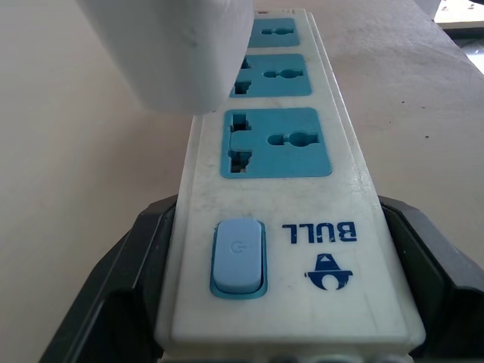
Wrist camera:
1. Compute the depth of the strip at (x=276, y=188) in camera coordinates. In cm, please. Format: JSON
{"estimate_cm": 8.3}
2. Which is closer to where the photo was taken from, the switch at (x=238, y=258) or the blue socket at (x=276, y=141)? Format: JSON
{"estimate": "switch"}
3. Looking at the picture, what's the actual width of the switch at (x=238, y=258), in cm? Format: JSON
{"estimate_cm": 1.1}
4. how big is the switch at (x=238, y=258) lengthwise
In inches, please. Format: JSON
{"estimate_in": 0.7}
